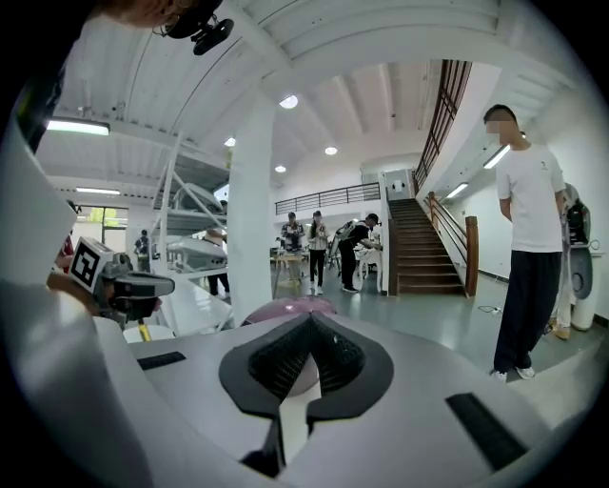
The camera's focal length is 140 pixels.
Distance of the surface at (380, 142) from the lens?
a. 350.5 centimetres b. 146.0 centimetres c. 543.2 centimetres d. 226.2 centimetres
c

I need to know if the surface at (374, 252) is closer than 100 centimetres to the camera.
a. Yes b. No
b

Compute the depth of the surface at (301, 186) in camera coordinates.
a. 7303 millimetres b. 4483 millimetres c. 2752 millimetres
a

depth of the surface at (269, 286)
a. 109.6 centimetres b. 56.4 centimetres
a

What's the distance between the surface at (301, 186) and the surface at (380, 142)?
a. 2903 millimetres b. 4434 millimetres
b

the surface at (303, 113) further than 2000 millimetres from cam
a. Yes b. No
a

